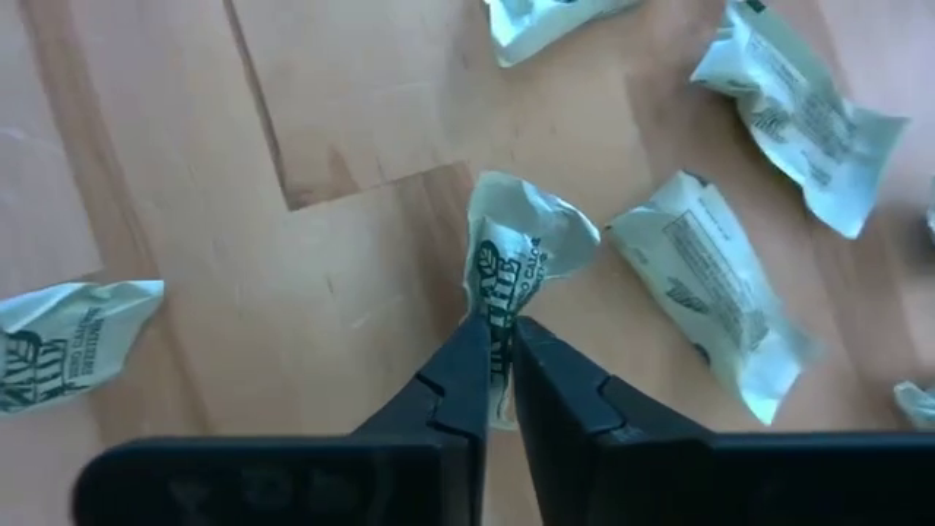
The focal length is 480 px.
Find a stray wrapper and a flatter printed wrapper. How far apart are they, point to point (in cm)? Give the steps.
Stray wrapper: at (680, 238), depth ≈ 11.3 cm
Flatter printed wrapper: at (826, 139), depth ≈ 11.7 cm
Gap in the image plane ≈ 4.6 cm
Depth gap = 11.7 − 11.3 = 0.4 cm
Distance = √(gap in the image plane² + depth gap²) = √(4.6² + 0.4²) = 4.6 cm
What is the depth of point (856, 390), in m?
0.122
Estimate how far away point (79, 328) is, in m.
0.096
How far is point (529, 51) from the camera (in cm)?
10.7
